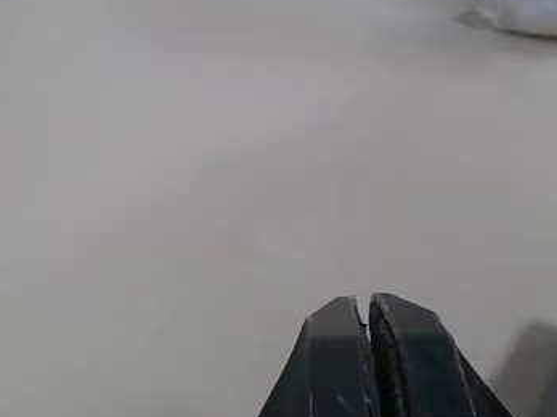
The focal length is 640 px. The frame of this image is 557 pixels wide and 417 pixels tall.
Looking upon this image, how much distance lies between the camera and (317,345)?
0.075 m

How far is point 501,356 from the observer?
0.631 feet

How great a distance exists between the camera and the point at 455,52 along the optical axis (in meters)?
0.353

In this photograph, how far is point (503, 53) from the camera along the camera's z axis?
1.153ft

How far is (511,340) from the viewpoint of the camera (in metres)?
0.196
